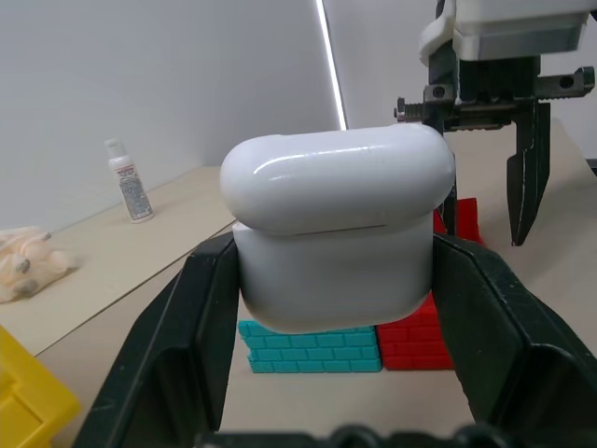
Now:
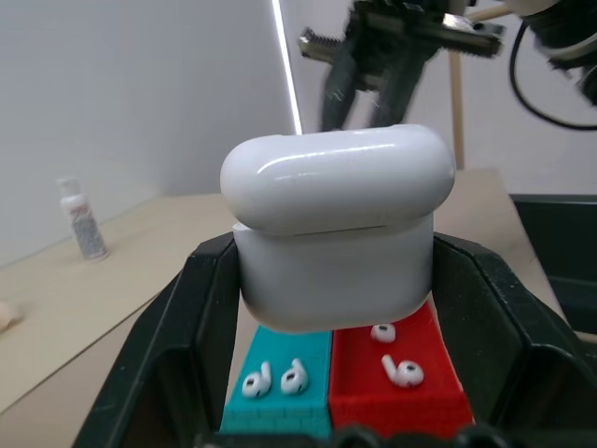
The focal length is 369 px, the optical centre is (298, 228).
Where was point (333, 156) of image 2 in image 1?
moved
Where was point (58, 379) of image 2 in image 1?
[108, 313]
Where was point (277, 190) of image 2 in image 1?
moved
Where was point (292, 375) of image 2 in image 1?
hidden
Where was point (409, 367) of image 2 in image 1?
hidden
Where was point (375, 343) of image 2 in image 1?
hidden
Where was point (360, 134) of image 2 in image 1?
on the gripper
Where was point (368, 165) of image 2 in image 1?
moved
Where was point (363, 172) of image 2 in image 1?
moved
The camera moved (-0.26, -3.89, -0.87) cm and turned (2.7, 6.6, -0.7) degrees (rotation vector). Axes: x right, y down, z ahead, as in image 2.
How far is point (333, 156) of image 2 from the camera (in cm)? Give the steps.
Same point in image 1: it moved, so can't triangulate
Depth ~ 7.7 cm
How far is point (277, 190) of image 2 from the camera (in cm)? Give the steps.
Same point in image 1: it moved, so can't triangulate
Depth ~ 7.5 cm
